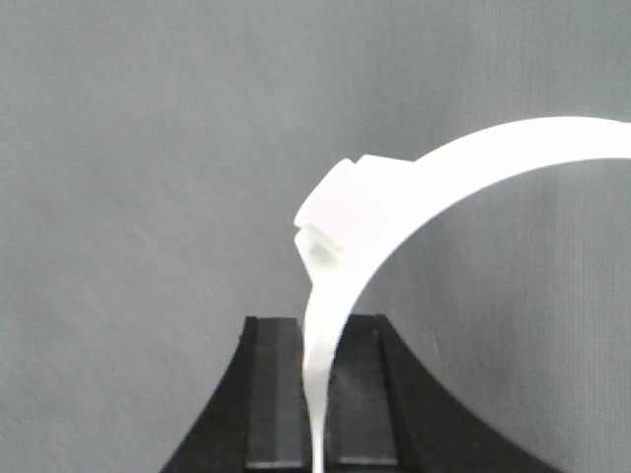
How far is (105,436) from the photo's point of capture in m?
0.284

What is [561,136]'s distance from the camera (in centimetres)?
10.6

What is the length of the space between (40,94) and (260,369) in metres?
0.339

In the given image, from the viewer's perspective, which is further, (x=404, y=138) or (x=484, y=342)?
(x=404, y=138)

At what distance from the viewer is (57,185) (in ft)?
1.085

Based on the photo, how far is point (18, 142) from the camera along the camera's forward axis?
34.6 cm

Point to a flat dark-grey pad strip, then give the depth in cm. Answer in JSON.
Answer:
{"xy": [276, 395], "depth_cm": 8.8}

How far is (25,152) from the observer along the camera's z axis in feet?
1.126

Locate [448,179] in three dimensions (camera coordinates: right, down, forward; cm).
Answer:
(2.8, -0.9, 10.1)

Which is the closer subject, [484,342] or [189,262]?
[484,342]

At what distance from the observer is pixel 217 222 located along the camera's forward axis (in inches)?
11.89

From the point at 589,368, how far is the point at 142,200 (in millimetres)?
270

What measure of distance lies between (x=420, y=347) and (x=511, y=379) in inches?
1.83

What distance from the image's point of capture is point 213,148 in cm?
31.5

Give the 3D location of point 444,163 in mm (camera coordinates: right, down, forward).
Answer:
(28, -12, 104)

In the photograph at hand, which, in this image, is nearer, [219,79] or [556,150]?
[556,150]

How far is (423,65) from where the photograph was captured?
300 mm

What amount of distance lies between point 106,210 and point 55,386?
0.111 m
